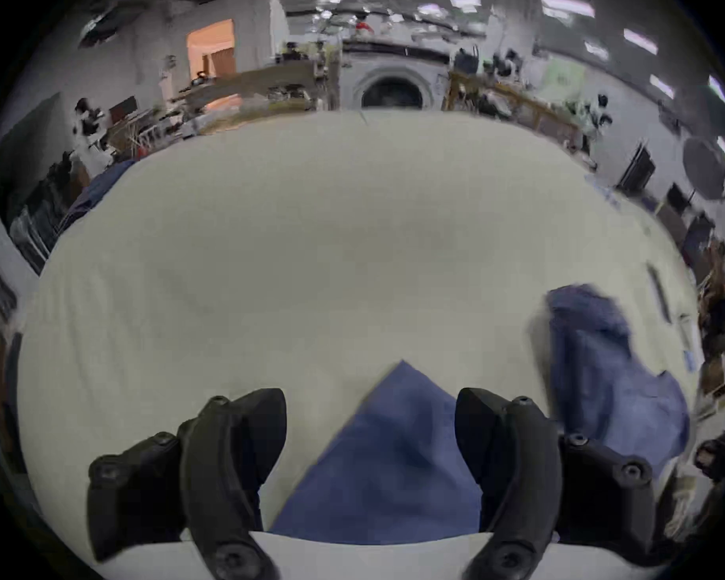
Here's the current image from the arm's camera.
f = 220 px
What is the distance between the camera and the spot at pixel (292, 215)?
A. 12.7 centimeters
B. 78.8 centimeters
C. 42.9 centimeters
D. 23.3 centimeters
D
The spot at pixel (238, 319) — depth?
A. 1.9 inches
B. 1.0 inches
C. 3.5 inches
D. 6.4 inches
D
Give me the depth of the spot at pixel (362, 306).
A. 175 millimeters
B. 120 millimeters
A
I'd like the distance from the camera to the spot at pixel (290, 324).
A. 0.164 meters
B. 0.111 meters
A
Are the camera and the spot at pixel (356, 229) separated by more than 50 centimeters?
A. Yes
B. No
B
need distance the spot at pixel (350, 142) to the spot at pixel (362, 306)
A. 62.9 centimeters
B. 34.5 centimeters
B
